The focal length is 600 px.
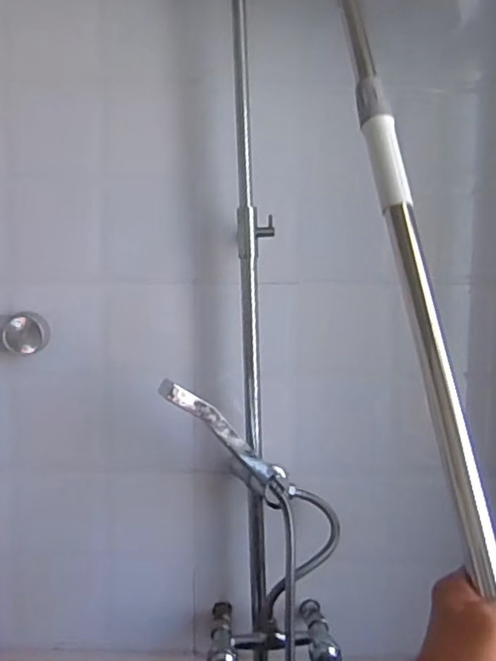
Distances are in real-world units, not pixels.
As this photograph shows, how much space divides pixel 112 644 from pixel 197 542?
22.3 centimetres

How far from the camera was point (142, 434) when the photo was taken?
939 mm

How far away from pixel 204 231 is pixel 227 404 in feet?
0.88

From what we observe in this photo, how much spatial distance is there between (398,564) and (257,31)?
2.638ft

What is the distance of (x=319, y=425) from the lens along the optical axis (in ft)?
3.14

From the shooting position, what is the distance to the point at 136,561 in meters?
0.95

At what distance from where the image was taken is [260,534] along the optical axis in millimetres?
879

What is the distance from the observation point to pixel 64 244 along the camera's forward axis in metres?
0.91

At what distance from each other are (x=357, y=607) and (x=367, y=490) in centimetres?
17.7

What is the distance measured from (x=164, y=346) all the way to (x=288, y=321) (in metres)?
0.20

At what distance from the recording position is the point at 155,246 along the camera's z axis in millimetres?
934

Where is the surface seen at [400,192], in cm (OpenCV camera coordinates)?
(13.7, -12.6, 55.4)

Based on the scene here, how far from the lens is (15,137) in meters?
0.90

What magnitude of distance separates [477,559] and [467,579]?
0.02 meters

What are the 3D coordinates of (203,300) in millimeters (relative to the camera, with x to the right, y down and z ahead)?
(-69, -45, 900)

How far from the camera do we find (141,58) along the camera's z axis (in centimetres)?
91.0

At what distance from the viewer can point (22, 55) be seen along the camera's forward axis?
885 millimetres

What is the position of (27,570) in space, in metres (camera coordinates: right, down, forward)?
(-0.353, 0.384, 0.929)
